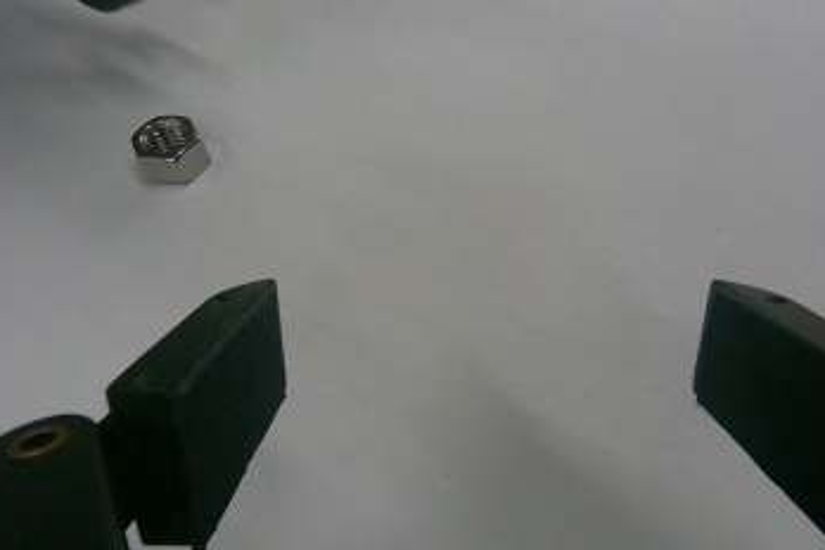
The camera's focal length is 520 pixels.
To fit around the small silver nut at [169, 150], the fingers should spread 0.8 inches.
